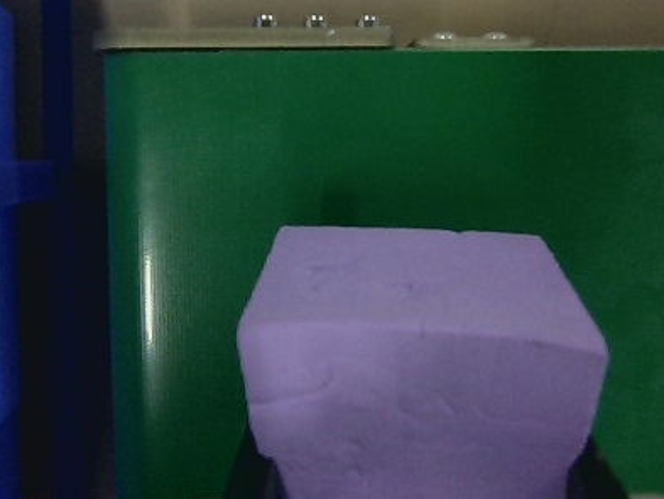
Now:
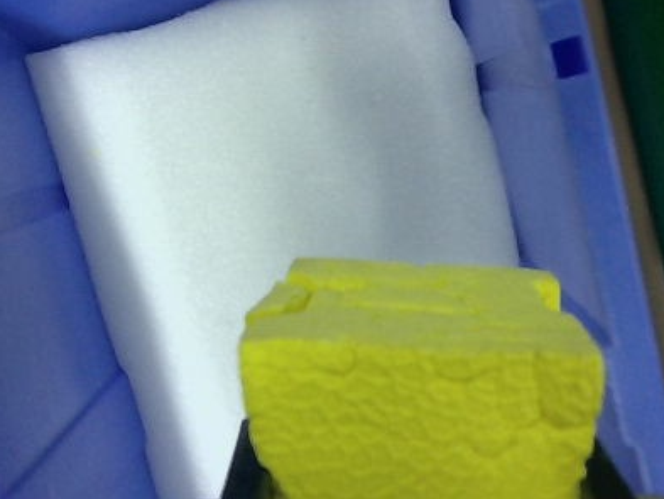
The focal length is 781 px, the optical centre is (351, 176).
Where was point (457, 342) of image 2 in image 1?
moved
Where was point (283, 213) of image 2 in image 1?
out of view
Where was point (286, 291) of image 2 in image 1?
moved
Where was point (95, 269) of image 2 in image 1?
out of view
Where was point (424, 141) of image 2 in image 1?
out of view
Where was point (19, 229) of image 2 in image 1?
out of view
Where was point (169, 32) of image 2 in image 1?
out of view
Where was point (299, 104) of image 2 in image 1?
out of view
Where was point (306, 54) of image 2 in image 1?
out of view
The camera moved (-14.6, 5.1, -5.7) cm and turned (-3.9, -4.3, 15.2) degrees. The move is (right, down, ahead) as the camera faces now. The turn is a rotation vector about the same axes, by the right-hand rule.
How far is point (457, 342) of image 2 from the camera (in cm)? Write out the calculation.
Same point in image 1: it moved, so can't triangulate
Depth ≈ 12.6 cm
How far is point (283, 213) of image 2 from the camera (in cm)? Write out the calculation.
Same point in image 1: out of view, so can't triangulate
Depth ≈ 31.9 cm
